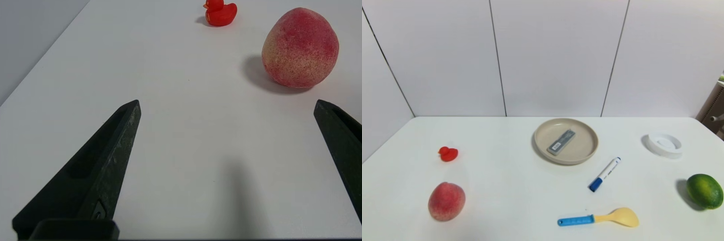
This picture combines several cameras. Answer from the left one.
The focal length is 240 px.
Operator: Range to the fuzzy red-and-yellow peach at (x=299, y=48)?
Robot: 22.0 centimetres
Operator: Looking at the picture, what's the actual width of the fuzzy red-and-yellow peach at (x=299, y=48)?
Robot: 7.2 centimetres
